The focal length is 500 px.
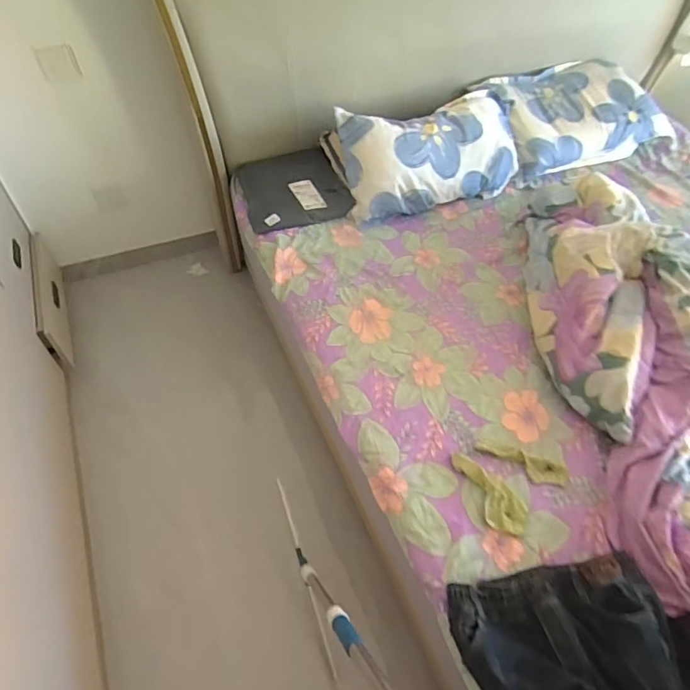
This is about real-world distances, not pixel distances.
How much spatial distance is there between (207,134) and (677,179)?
1.608 metres

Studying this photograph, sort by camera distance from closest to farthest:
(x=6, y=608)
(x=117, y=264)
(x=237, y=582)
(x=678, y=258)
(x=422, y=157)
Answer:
(x=6, y=608)
(x=678, y=258)
(x=237, y=582)
(x=422, y=157)
(x=117, y=264)

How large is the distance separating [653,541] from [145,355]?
1.786m

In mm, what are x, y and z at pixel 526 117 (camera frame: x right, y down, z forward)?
(602, -754, 1649)

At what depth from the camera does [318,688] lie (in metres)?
1.163

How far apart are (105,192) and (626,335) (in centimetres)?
168.7

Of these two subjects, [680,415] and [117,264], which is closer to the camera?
[680,415]

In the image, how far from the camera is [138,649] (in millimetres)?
1218

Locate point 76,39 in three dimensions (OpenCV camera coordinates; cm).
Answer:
(-78.6, -89.5, 145.7)

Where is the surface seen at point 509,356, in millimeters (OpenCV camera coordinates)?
(404, 29, 1222)

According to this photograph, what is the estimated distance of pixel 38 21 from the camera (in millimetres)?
1388

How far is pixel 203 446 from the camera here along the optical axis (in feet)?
5.613

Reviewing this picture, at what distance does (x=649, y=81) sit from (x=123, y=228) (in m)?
2.199

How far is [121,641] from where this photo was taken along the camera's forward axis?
122.5 cm

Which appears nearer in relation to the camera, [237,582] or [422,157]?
[237,582]

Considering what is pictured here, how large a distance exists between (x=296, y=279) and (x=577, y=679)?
1027 millimetres

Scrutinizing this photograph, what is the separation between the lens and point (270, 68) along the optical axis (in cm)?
140.8

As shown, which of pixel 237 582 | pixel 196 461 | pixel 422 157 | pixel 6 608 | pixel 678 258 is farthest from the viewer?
pixel 196 461

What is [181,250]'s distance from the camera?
196.1 centimetres

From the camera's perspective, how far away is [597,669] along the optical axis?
78.8 cm

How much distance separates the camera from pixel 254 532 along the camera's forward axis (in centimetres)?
137.9

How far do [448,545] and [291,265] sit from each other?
81.8 cm

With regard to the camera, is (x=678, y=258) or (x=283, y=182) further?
(x=283, y=182)
